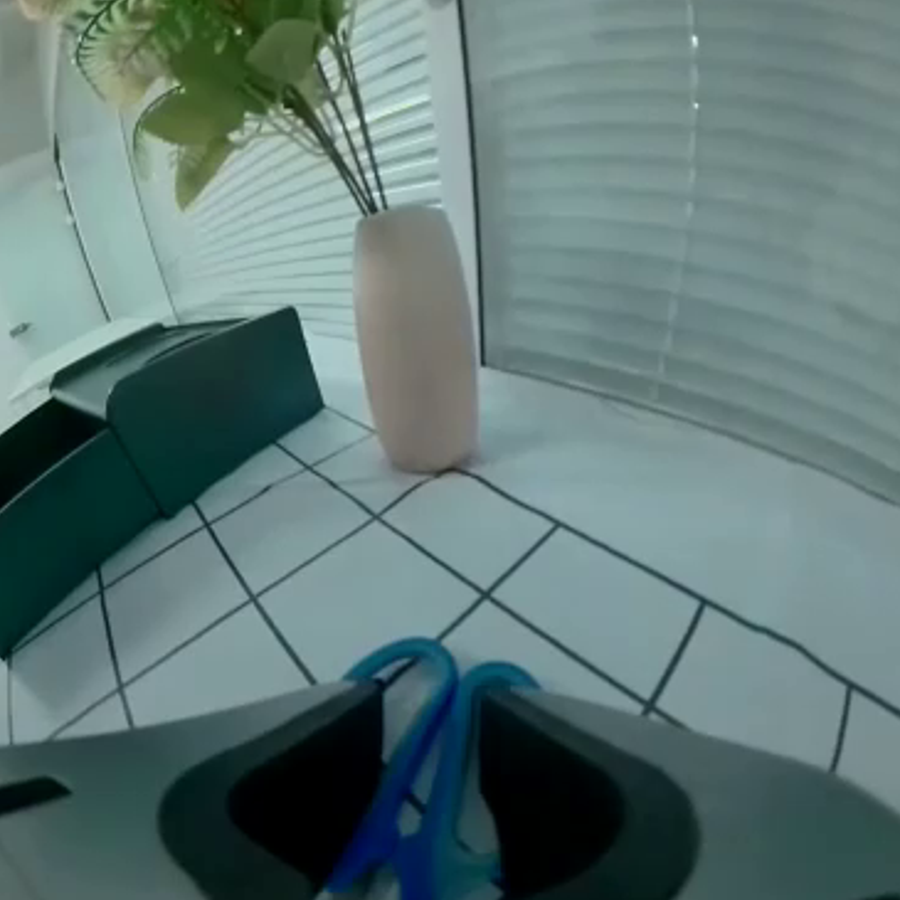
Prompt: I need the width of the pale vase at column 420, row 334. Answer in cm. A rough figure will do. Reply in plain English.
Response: In reality, the pale vase at column 420, row 334 is 6 centimeters wide.

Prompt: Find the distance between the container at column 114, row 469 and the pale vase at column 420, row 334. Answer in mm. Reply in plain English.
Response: Measured in 3D, the distance from the container at column 114, row 469 to the pale vase at column 420, row 334 is 174 millimeters.

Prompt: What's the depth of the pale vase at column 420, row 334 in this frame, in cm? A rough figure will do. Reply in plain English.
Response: The estimated depth of the pale vase at column 420, row 334 from the camera is 16 centimeters.

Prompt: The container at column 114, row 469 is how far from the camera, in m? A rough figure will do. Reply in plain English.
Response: The camera sees the container at column 114, row 469 at a depth of 0.16 meters.

